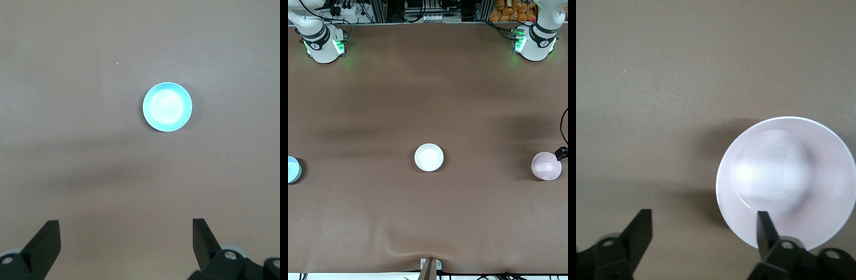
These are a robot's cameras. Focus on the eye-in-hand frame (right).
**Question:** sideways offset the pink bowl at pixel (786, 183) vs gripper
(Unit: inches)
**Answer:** Right 3.2in

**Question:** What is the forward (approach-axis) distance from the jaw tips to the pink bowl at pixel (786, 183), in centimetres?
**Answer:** Roughly 7.3cm

